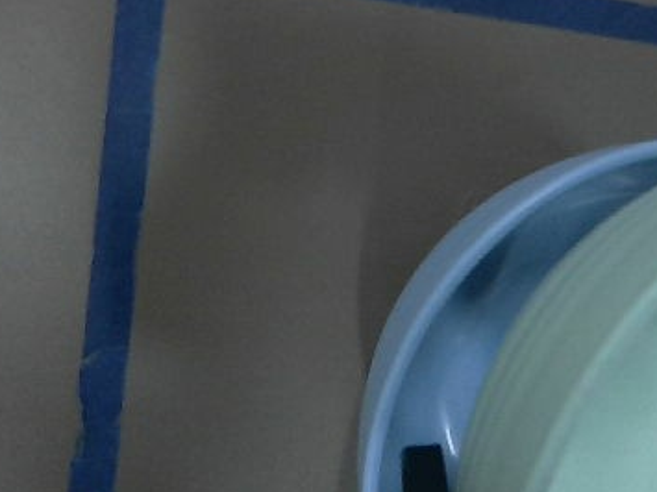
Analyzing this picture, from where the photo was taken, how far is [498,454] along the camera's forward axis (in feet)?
0.417

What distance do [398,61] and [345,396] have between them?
8.4cm

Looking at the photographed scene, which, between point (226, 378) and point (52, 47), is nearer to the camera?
point (52, 47)

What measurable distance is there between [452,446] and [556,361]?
0.290 ft

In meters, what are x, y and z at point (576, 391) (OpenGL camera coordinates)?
(0.034, -0.020, -0.116)

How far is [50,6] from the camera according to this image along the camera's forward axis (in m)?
0.183

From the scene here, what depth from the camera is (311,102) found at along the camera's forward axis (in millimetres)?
198

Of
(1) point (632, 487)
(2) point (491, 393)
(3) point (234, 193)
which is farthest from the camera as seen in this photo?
(3) point (234, 193)

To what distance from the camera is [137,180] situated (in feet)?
0.640

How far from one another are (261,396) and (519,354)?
89 mm

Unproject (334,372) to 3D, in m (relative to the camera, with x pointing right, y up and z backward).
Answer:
(0.002, -0.031, -0.214)

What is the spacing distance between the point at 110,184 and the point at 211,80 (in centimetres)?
3.2

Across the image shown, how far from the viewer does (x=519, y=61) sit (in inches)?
8.14

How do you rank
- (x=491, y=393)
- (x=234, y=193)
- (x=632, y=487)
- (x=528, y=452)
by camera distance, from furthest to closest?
(x=234, y=193), (x=632, y=487), (x=491, y=393), (x=528, y=452)

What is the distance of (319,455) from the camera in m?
0.220

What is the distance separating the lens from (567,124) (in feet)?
0.699

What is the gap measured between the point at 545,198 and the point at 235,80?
2.92 inches

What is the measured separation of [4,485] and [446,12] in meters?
0.150

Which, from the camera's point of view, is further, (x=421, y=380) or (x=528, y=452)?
(x=421, y=380)

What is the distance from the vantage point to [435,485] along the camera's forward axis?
14.3 cm

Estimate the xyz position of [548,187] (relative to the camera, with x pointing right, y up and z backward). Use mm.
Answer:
(45, 12, -172)

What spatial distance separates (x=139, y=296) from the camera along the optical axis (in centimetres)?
20.1

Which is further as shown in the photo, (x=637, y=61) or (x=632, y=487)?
(x=637, y=61)
